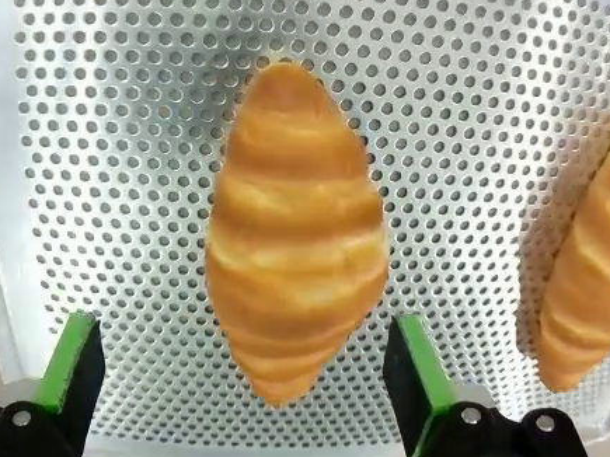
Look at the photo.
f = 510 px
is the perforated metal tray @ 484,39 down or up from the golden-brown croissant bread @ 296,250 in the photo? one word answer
Up.
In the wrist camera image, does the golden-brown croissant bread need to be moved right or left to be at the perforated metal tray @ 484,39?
Right.
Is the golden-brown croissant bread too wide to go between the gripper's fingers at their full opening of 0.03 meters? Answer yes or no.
Yes.
